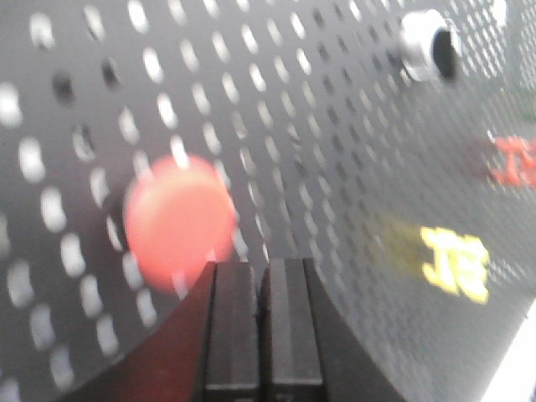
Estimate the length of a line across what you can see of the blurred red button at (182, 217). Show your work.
Real size ≈ 4.1 cm
Opposite edges: (134, 257), (224, 183)
Size in pixels = √((224 − 134)² + (257 − 183)²) = 117 px
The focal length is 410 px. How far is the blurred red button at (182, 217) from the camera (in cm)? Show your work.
Depth = focal length × real size / size in pixels = 410 × 4.1 / 117 = 14.4 cm
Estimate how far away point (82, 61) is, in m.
0.13
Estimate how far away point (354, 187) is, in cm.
24.2
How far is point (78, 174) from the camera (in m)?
0.14
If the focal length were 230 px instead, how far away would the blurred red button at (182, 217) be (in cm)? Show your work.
Depth = focal length × real size / size in pixels = 230 × 4.1 / 117 = 8.1 cm
